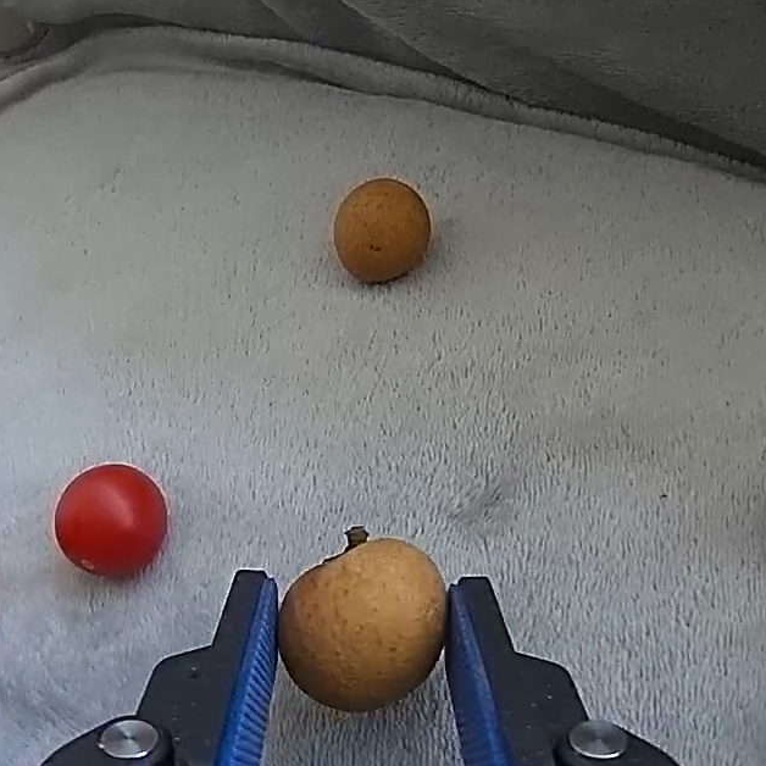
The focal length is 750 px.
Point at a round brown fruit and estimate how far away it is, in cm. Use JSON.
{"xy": [382, 229], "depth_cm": 18.4}
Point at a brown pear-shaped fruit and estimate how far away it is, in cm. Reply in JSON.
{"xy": [364, 626], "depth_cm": 10.8}
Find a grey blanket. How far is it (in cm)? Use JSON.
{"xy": [593, 370], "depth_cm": 16.4}
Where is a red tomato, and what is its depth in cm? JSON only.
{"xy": [111, 519], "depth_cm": 15.1}
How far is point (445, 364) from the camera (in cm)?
17.4
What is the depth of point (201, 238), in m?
0.224
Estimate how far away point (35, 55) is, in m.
0.334
